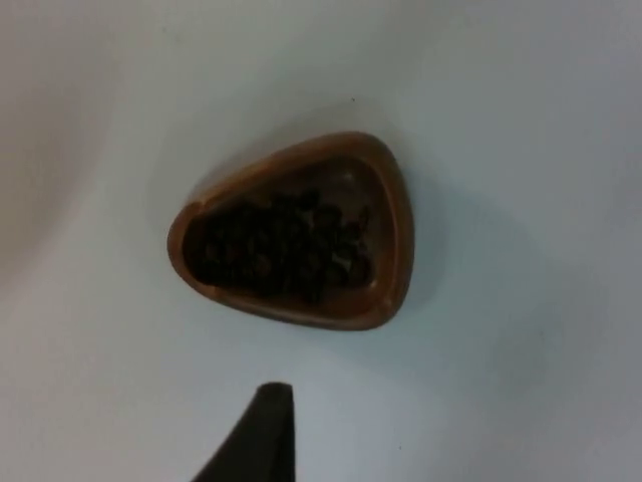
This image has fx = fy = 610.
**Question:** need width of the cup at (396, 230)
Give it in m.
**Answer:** About 0.095 m.

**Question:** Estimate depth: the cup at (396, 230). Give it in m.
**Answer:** About 0.230 m.

